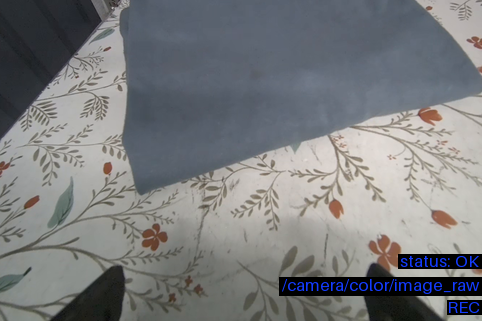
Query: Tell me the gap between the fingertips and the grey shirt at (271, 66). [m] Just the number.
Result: 0.130
